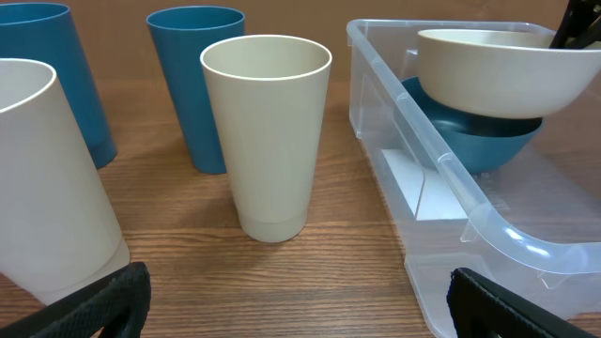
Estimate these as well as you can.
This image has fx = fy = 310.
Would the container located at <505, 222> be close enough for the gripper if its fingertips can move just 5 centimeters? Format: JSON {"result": false}
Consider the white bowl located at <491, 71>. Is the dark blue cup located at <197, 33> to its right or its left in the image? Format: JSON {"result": "left"}
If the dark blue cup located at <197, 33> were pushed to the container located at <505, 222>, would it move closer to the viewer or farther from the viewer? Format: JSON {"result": "closer"}
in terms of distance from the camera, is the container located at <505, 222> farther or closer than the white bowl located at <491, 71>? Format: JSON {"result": "closer"}
